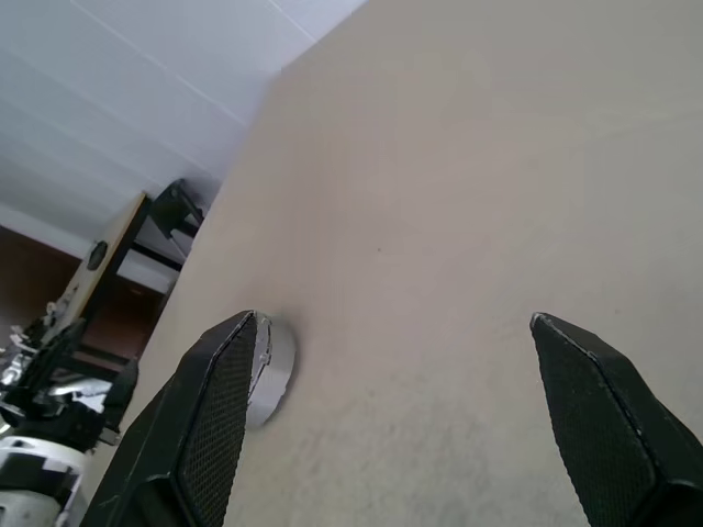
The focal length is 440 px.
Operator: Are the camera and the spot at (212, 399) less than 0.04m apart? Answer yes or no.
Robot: No.
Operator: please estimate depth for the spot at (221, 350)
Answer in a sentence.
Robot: From the viewpoint of this photo, the spot at (221, 350) is 0.083m away.
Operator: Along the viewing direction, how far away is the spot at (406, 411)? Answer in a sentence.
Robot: Looking through the camera, the spot at (406, 411) is about 0.225m away.
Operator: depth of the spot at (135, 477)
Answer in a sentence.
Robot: The distance between the lens and the spot at (135, 477) is 0.061m.
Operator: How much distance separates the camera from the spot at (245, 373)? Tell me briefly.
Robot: Measured from the camera, the spot at (245, 373) is 0.094m away.
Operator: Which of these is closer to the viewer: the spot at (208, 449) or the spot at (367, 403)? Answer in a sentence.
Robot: Between the spot at (208, 449) and the spot at (367, 403), the one closer to the camera is the spot at (208, 449).
